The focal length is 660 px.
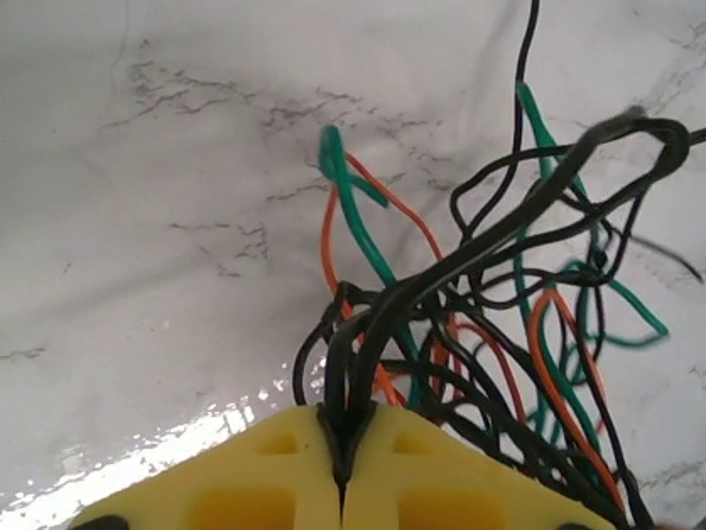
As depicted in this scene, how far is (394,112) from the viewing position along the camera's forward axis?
0.649 feet

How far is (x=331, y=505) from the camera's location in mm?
69

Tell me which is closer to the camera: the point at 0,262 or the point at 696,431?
the point at 0,262

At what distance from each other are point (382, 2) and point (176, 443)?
0.446 feet

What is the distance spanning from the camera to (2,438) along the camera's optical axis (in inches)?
5.78

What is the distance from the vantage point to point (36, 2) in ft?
0.456

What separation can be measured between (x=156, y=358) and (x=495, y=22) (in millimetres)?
151

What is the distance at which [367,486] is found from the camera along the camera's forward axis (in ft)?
0.235

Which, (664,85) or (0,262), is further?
(664,85)

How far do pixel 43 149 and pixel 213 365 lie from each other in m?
0.069

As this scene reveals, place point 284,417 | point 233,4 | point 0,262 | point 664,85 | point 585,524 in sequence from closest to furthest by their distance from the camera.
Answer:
point 585,524
point 284,417
point 0,262
point 233,4
point 664,85

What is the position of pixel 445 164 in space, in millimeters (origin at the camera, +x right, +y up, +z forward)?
(29, 32, 212)

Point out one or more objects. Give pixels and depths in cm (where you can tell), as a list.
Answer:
- marble table (51,181): 14.6 cm
- cables (507,333)

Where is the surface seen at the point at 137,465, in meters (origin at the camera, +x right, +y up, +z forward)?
(-0.055, -0.051, 0.166)

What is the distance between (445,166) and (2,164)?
0.128 metres

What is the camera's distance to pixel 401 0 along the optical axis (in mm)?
194

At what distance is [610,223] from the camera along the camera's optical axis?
0.870 feet

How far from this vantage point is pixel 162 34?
0.510ft
